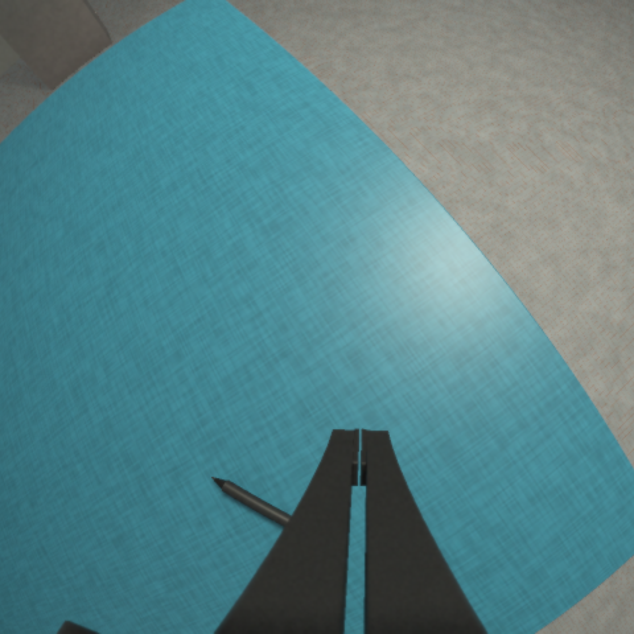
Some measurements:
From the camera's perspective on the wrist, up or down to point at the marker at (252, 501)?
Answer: The gripper should go down.
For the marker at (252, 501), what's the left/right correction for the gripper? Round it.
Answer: That's 10 centimetres left.
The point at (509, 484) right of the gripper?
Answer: Yes.
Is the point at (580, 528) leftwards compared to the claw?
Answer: No.
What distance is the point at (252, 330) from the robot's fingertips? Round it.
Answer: Around 27 centimetres to the point at (252, 330).
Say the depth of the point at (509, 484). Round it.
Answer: Roughly 31 centimetres.
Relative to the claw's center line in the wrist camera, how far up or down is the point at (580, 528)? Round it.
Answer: You need 18 centimetres down.
